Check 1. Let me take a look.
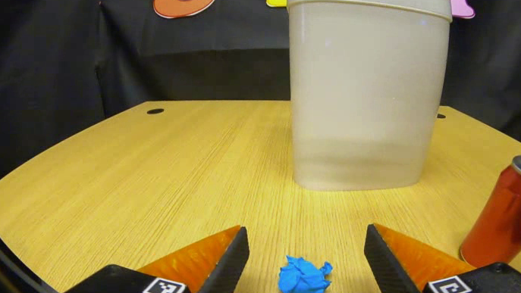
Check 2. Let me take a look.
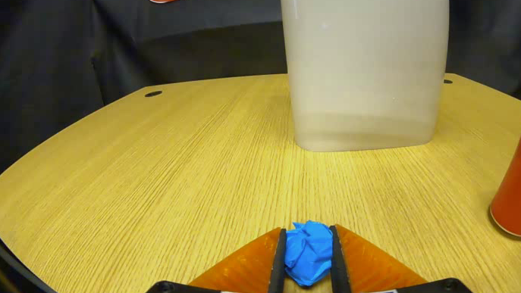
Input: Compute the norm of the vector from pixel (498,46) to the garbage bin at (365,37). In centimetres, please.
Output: 72.3 centimetres
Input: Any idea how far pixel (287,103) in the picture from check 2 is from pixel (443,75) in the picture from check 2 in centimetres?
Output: 26.7 centimetres
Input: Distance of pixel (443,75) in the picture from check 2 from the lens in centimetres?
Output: 19.1 centimetres
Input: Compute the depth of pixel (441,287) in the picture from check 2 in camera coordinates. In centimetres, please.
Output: 5.5 centimetres
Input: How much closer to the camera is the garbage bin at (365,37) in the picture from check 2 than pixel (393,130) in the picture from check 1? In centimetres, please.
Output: 4.9 centimetres
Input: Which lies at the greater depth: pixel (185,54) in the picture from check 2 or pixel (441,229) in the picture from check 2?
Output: Pixel (185,54) in the picture from check 2
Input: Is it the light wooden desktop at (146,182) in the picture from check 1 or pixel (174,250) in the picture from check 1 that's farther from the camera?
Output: The light wooden desktop at (146,182) in the picture from check 1
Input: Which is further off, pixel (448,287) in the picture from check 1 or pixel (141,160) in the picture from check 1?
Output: Pixel (141,160) in the picture from check 1
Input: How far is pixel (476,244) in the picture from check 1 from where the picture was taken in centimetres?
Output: 12.0 centimetres
